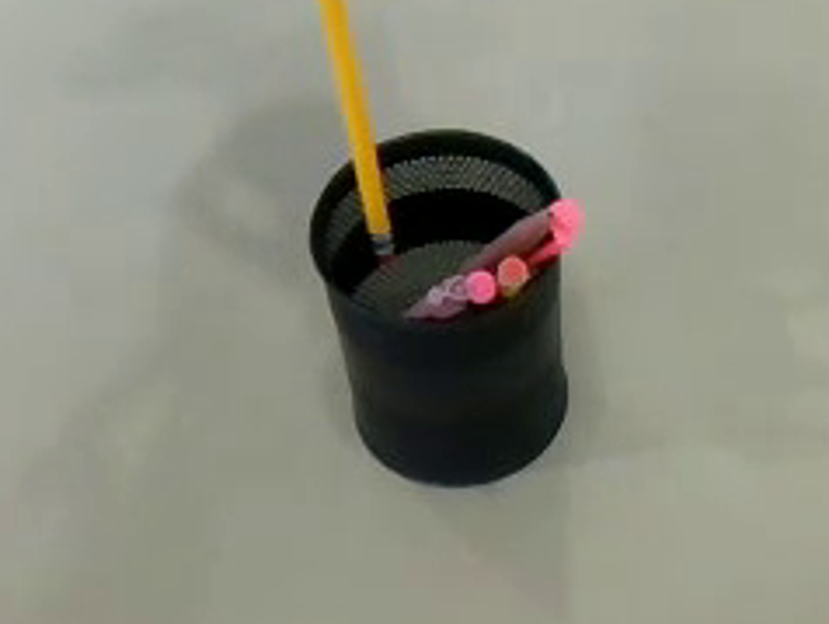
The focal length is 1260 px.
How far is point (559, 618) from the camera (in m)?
0.430
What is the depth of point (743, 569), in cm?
42.8
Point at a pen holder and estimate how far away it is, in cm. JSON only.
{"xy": [461, 399], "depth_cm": 41.9}
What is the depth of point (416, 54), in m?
0.585
